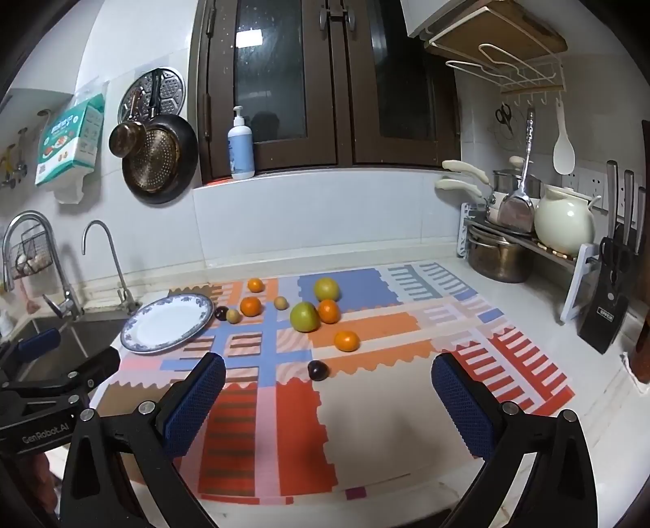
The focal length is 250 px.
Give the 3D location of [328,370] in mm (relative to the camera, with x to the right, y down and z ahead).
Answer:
(0, 118, 310)

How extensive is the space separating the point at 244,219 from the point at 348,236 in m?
0.262

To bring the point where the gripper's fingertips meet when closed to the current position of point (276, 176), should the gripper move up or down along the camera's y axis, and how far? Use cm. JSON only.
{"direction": "up", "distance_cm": 27.3}

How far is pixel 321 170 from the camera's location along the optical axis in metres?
0.581

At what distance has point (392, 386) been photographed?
0.945ft

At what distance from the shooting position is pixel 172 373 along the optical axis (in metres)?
0.308

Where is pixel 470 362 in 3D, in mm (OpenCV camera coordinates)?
(204, 120, 304)

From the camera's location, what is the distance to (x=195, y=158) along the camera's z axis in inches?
18.44

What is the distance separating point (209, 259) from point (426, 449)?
1.987 feet

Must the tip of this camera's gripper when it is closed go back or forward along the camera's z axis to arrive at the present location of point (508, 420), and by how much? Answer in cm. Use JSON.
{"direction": "back", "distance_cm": 7.7}

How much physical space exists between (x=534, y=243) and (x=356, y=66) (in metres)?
0.625

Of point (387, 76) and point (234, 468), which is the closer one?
point (234, 468)

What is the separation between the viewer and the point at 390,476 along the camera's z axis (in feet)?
0.584

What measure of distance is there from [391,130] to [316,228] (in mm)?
354

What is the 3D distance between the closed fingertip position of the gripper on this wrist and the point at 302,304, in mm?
273

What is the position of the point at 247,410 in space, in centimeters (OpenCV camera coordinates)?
(-9.7, 15.8, 26.0)

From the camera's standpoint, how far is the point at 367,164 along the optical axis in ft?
2.031

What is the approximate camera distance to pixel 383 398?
272mm

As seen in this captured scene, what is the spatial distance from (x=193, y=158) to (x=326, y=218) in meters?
0.355

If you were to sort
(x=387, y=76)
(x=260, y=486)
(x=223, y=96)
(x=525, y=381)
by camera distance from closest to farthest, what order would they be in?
(x=260, y=486)
(x=525, y=381)
(x=223, y=96)
(x=387, y=76)

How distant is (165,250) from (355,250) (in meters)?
0.502

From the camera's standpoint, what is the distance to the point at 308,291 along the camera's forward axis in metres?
0.535

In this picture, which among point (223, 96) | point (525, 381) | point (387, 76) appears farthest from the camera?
point (387, 76)

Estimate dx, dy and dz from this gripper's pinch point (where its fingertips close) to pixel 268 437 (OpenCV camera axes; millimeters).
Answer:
(-66, 134, 97)

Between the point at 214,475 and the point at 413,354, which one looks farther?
the point at 413,354

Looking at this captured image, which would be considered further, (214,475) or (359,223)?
(359,223)

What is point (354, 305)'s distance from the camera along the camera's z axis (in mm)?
474
